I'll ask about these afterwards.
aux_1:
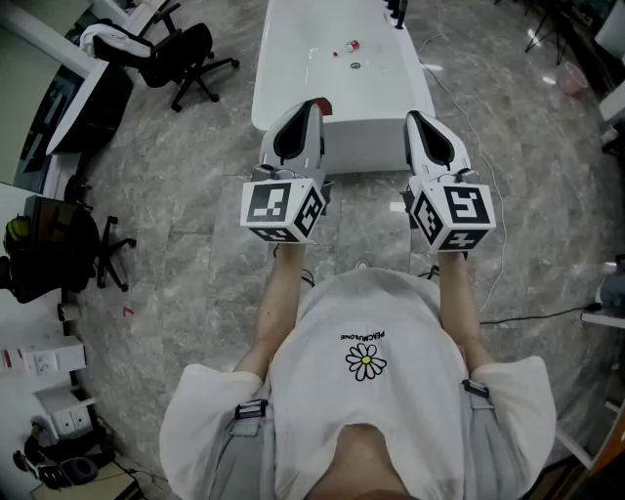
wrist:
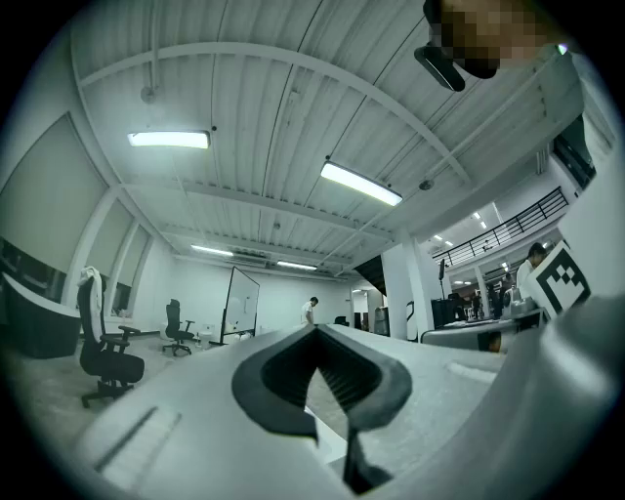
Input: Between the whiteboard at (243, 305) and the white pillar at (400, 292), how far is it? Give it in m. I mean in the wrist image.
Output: 3.17 m
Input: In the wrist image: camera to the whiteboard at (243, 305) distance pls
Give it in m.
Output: 2.03 m
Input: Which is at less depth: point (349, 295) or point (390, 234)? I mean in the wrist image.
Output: point (390, 234)
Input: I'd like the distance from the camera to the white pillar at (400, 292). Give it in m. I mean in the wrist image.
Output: 2.97 m
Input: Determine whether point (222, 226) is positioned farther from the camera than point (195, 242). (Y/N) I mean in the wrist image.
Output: N
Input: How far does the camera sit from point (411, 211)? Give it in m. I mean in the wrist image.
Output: 2.40 m
